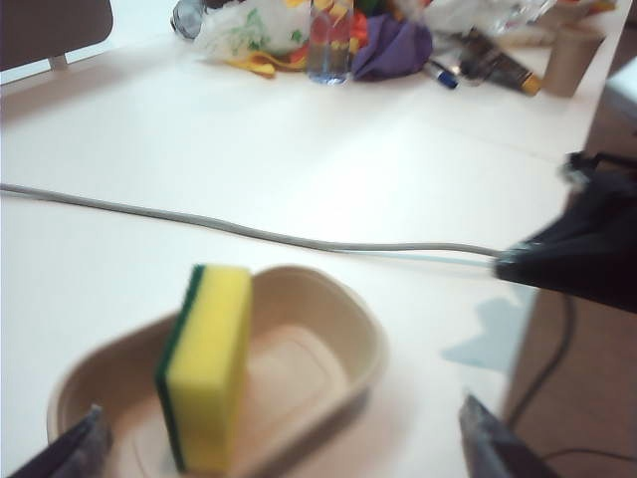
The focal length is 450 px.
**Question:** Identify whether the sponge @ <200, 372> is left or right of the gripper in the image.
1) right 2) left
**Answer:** 2

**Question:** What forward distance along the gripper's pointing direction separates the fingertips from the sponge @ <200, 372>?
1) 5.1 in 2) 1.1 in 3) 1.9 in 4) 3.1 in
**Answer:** 4

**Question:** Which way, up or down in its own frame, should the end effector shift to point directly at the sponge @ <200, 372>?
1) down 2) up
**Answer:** 1

